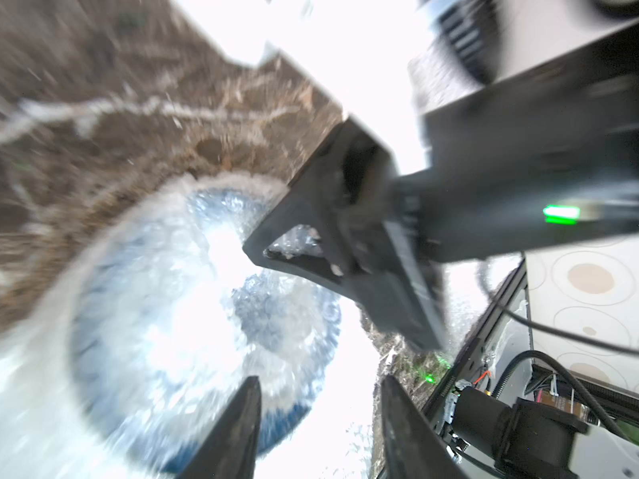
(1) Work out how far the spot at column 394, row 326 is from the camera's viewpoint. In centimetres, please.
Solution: The camera is 9.5cm from the spot at column 394, row 326.
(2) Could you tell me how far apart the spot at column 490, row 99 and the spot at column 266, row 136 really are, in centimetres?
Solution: Somewhere around 14.1cm.
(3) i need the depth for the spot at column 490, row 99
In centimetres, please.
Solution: It's 8.4cm away.
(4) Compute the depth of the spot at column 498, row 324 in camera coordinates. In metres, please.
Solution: It's 0.459m away.
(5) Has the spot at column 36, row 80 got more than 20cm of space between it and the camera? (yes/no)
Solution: no
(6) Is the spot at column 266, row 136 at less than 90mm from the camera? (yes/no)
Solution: no
